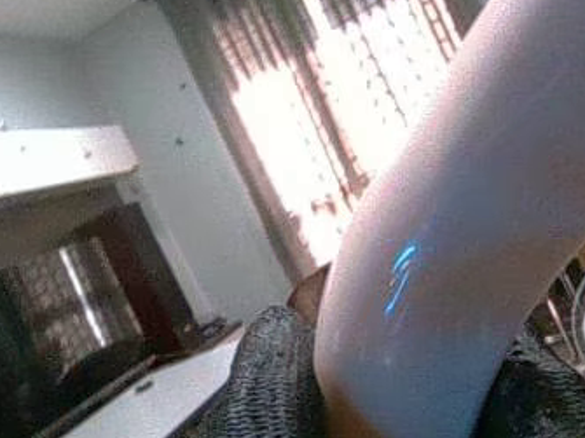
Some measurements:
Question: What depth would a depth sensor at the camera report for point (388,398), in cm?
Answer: 7.1 centimeters.

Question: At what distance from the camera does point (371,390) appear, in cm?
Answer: 7.1 centimeters.

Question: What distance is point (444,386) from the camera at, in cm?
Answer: 7.0 centimeters.

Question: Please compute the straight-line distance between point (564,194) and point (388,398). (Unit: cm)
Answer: 2.6 centimeters.

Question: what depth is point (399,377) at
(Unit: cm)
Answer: 7.0 centimeters.

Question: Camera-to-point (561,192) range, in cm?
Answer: 6.6 centimeters.

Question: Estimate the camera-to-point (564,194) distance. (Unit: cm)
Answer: 6.6 centimeters.

